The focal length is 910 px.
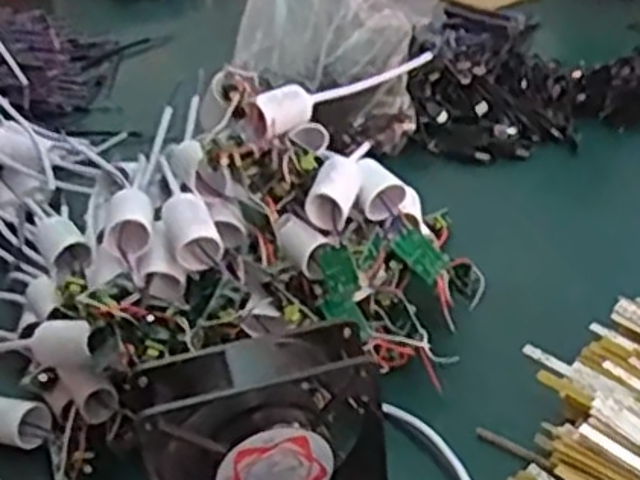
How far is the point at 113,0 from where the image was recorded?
1492 mm

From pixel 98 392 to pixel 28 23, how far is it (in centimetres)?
76.1

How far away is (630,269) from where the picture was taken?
79.1 cm

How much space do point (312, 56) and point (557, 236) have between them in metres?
0.32

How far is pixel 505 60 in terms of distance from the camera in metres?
0.99

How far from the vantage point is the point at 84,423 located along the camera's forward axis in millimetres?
580

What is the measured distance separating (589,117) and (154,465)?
0.62 m

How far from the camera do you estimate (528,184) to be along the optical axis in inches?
33.54

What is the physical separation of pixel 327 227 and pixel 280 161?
0.06m

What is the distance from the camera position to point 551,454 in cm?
51.0

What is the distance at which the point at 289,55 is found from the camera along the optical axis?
37.25 inches

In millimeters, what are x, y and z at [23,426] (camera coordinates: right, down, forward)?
(-184, 118, 589)

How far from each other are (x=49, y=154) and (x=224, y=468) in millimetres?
547

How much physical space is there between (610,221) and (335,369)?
1.535 feet

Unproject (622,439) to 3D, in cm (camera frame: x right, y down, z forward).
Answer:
(17.1, 11.3, 49.3)

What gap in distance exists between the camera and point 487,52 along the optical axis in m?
0.98

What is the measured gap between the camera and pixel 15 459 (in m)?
0.58

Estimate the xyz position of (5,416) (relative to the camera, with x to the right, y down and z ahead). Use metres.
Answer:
(-0.197, 0.114, 0.595)
